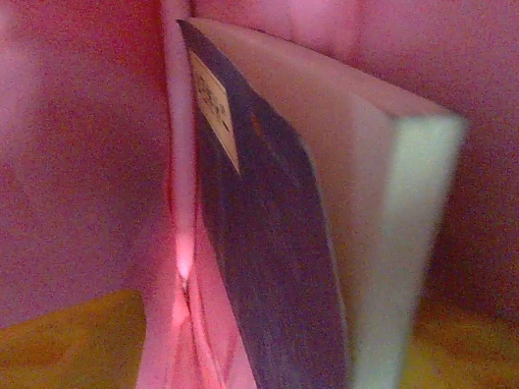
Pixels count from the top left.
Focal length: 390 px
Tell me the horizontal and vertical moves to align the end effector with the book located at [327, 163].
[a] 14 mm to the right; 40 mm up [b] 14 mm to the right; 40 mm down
a
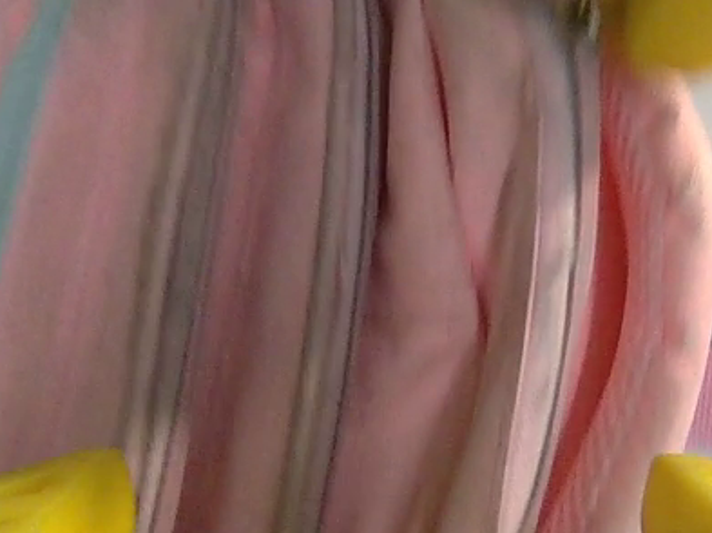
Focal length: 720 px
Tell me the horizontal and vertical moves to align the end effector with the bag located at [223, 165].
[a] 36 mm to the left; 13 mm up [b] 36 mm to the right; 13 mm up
a
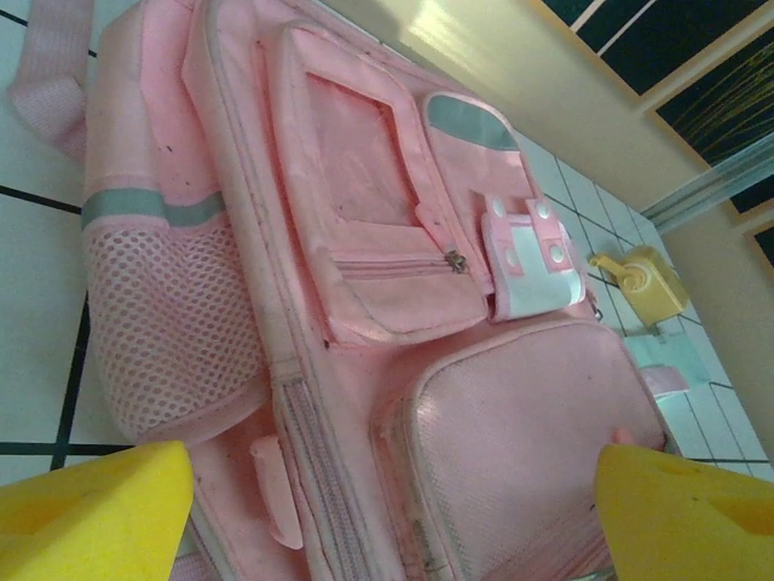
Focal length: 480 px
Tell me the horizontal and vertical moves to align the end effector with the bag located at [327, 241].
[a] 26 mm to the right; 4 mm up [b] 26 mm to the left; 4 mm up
b
